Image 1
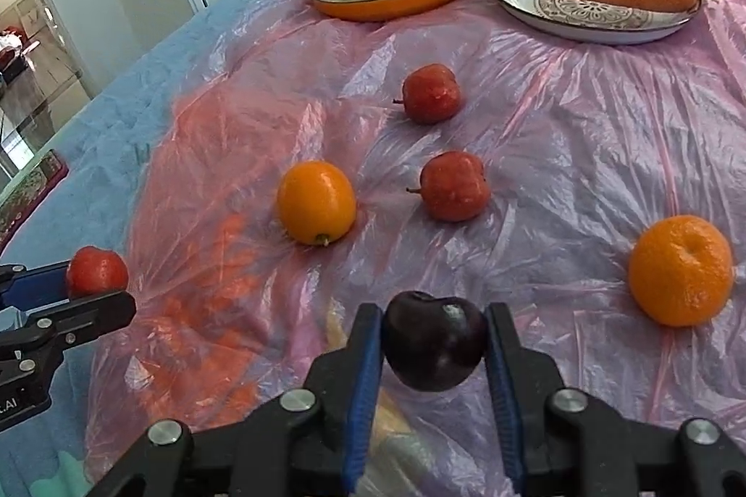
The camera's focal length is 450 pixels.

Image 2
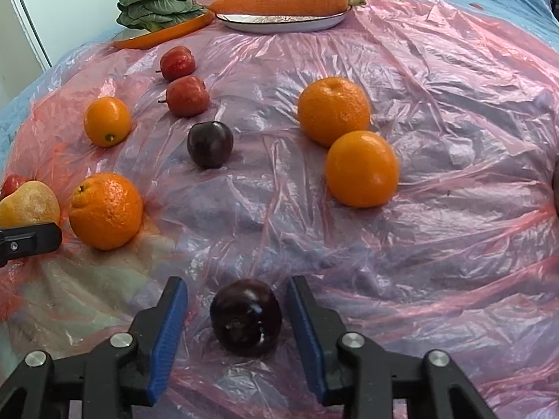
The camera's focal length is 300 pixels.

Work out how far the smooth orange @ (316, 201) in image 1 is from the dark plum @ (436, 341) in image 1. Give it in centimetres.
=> Close to 11.7 centimetres.
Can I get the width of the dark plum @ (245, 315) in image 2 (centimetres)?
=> Just about 2.6 centimetres.
